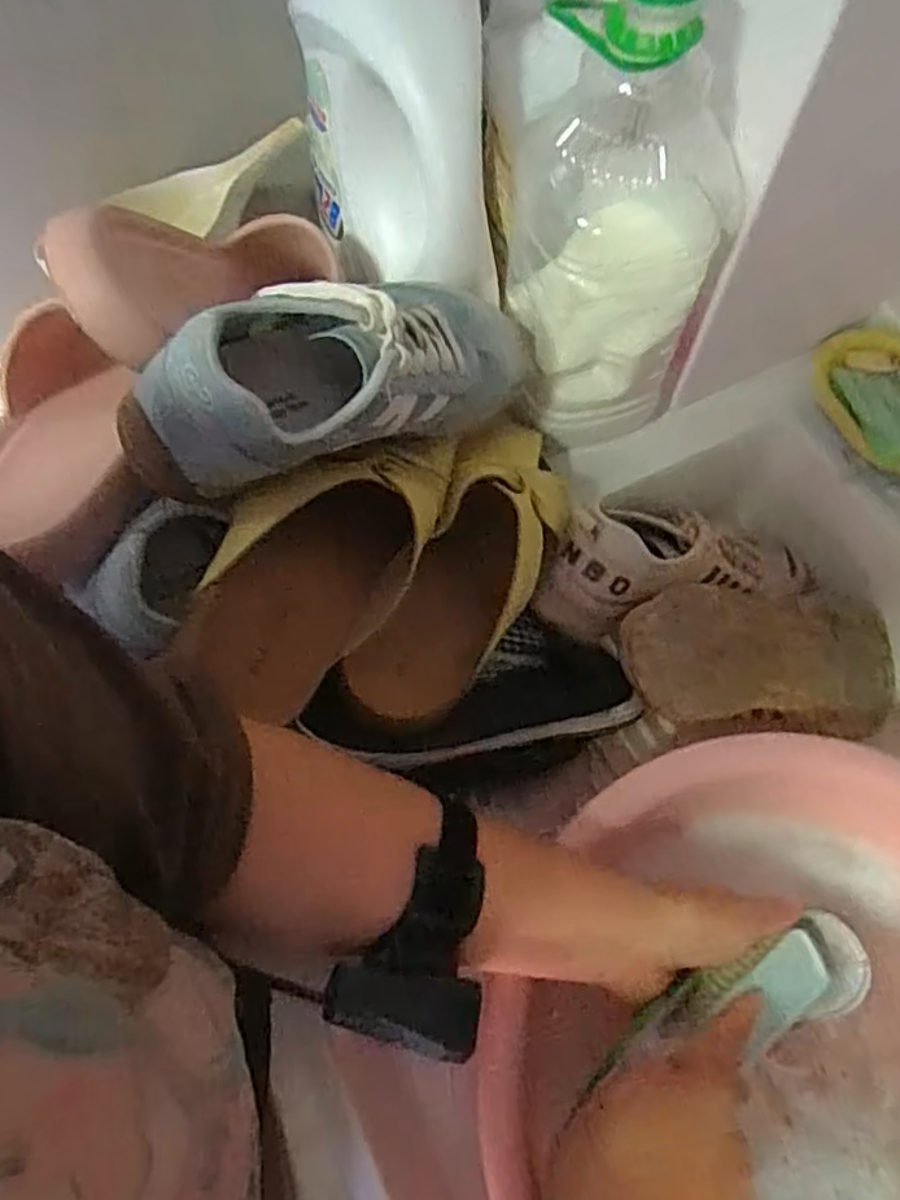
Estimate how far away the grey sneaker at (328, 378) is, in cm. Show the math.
Edges: (126, 435), (519, 330)
Real span across the line of sight ≈ 22.4 cm
Apparent span = √((519 − 126)² + (435 − 330)²) = 407 px
Focal length ≈ 760 px
Depth = focal length × real span ÷ apparent span = 760 × 22.4 ÷ 407 = 41.8 cm
